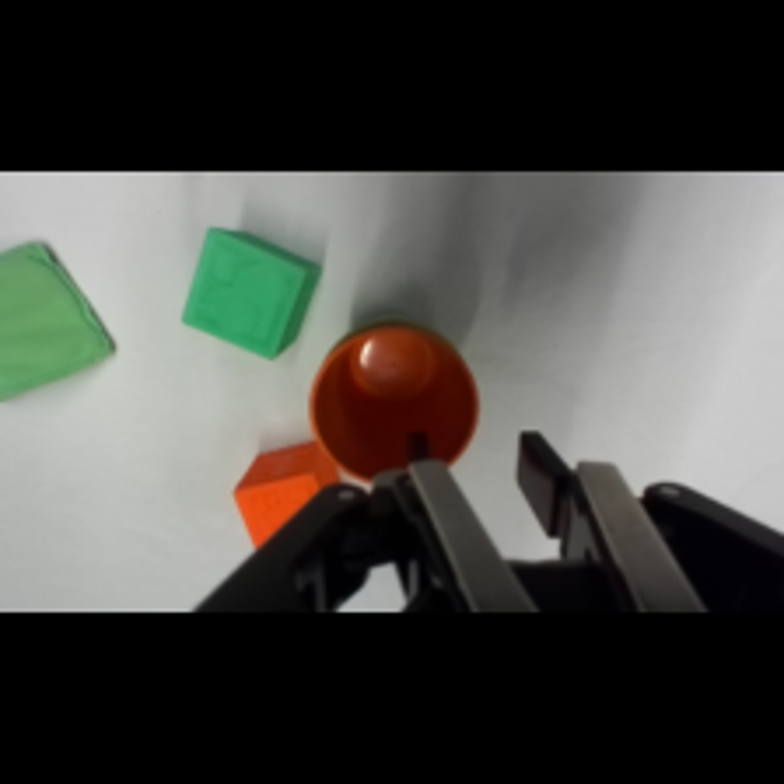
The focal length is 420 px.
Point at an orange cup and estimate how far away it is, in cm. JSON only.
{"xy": [383, 390], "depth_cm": 27.9}
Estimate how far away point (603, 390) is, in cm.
29.9
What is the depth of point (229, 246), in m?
0.225
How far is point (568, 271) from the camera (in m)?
0.275
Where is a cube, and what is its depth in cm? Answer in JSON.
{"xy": [278, 484], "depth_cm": 26.9}
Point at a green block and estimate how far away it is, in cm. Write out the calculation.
Location: (253, 295)
Edge pixels: (229, 342), (268, 245)
Apparent size = √((268 - 229)² + (342 - 245)²) = 105 px
Real size ≈ 5.8 cm
Depth = focal length · real size / apparent size = 420 · 5.8 / 105 = 23.2 cm
